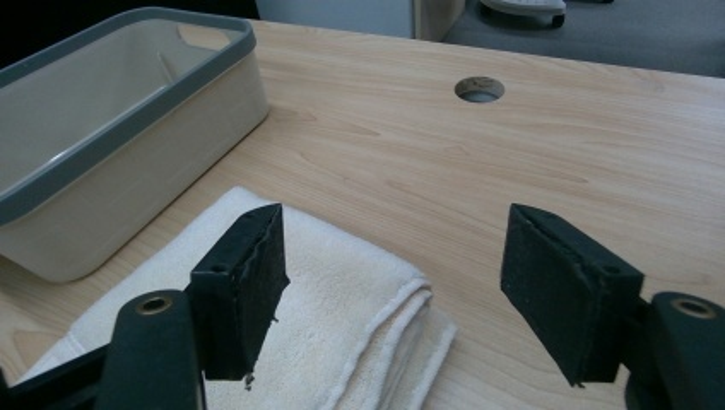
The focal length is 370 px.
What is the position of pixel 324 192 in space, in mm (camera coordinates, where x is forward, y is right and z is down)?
(305, -31, -10)

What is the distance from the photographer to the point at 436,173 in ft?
0.994

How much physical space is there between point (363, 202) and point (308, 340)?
0.439 ft

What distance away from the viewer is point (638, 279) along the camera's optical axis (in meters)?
0.064

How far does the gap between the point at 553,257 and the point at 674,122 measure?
332 millimetres

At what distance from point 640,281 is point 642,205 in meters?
0.244

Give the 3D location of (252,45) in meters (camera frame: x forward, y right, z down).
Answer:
(0.326, -0.097, -0.141)

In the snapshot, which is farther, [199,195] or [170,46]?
[170,46]

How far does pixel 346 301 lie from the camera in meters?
0.185

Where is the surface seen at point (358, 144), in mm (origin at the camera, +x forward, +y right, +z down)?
(341, -3, -55)

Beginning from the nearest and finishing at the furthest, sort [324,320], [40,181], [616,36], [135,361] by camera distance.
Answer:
1. [135,361]
2. [324,320]
3. [40,181]
4. [616,36]

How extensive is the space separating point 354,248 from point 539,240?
124mm

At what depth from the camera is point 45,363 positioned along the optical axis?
192 mm

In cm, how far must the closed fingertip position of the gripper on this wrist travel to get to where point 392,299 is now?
7.5

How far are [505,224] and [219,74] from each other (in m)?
0.255

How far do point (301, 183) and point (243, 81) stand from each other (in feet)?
0.362

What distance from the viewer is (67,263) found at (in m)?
0.259

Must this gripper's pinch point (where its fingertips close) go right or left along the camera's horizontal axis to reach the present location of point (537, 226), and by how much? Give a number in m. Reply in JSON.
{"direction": "right", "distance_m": 0.032}

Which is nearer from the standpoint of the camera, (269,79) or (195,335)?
(195,335)

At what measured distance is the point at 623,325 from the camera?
0.217ft

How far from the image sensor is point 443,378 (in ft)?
0.655

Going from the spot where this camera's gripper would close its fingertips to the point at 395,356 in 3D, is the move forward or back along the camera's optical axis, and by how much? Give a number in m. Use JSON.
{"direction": "forward", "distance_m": 0.062}

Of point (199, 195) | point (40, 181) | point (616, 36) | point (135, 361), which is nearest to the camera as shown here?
point (135, 361)

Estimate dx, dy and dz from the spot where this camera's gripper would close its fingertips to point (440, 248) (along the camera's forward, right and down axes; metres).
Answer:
(0.143, 0.045, 0.024)

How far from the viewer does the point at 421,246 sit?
0.846ft

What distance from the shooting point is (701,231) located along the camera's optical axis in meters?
0.240

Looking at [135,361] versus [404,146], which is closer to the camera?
[135,361]
